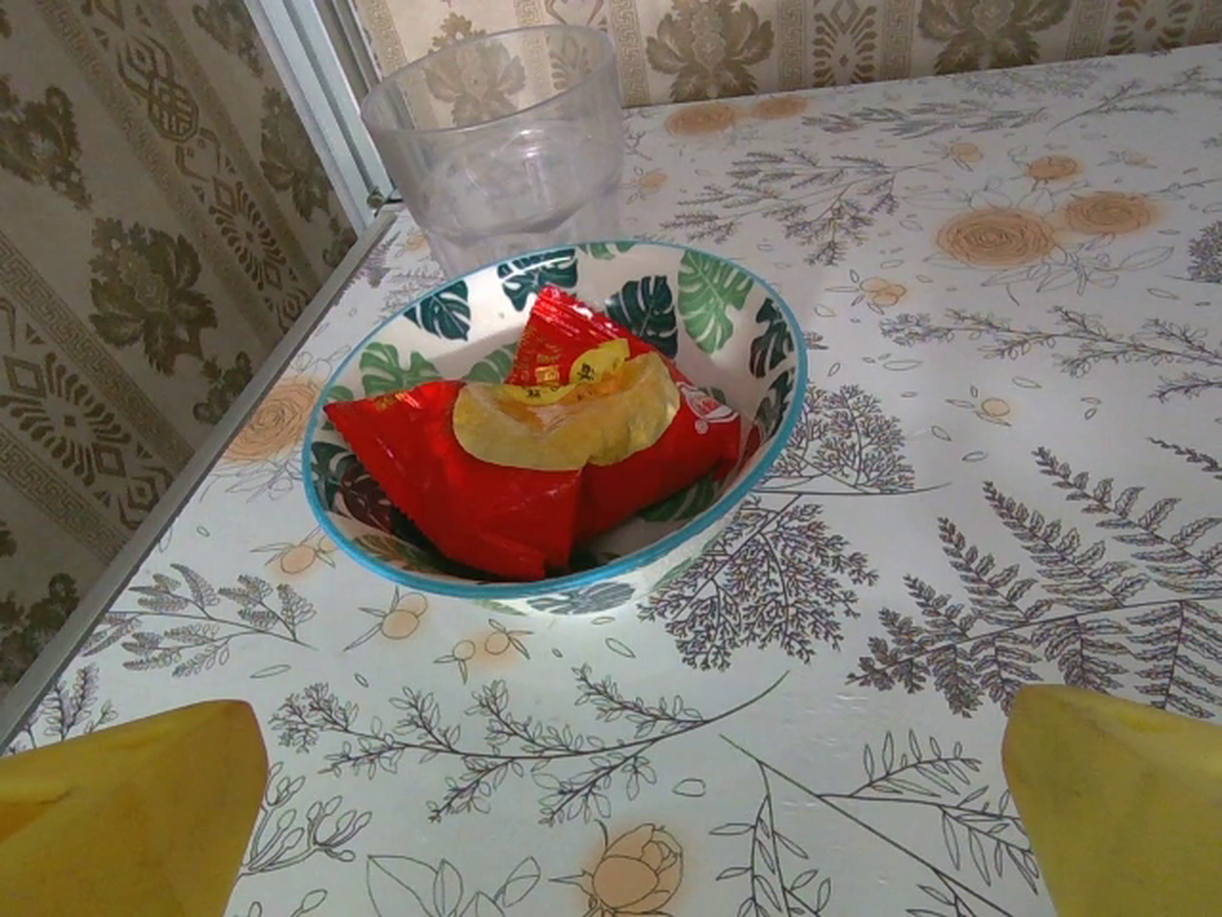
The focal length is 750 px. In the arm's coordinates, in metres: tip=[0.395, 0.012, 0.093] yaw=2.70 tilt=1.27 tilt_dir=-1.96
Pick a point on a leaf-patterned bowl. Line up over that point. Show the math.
Leaf-patterned bowl: pixel (783, 373)
Spot straight below the gripper: (697, 911)
Offset right in the image ~ 0.033 m
Offset up in the image ~ 0.091 m
Image right, in the arm's axes = (cos(yaw), sin(yaw)) = (cos(2.70), sin(2.70)) = (-0.904, 0.427)
Image up, in the arm's axes = (-sin(yaw), cos(yaw)) = (-0.427, -0.904)
Move = offset right * image right + offset up * image up = 0.033 * (-0.904, 0.427) + 0.091 * (-0.427, -0.904) = (-0.069, -0.068) m
New position = tip + move = (0.395, 0.012) + (-0.069, -0.068) = (0.326, -0.056) m
Distance to move = sqrt((-0.069)**2 + (-0.068)**2) = 0.097 m
Lined up before the move (within 0.02 m)? 0.097 >= 0.02, so no
